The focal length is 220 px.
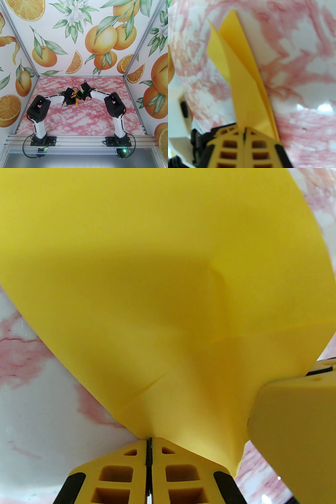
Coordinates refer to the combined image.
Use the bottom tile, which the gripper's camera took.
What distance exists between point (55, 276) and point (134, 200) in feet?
0.118

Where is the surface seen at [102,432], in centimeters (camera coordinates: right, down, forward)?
(-2.5, 3.9, 8.0)

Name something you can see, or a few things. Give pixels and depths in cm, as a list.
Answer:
- paper (154, 283): 7.3 cm

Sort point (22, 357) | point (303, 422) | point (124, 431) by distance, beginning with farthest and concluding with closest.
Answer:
1. point (124, 431)
2. point (22, 357)
3. point (303, 422)

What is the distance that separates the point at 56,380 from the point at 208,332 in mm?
59

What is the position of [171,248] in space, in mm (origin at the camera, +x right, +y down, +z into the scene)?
(2, -30, 72)

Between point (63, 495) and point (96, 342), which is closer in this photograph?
point (63, 495)

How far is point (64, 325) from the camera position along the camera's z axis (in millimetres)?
66

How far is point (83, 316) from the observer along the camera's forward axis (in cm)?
6.7

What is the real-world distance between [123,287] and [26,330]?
3.5 cm

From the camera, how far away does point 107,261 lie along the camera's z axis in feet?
0.215

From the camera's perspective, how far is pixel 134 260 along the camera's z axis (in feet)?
0.225

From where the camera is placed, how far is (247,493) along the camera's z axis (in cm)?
15.8

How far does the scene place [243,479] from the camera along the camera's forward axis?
14.3 cm

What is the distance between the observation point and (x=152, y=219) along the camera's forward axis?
0.219ft

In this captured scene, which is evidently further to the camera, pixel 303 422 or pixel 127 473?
pixel 127 473

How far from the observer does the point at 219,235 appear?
7.5 cm

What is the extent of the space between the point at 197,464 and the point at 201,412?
2.8 centimetres
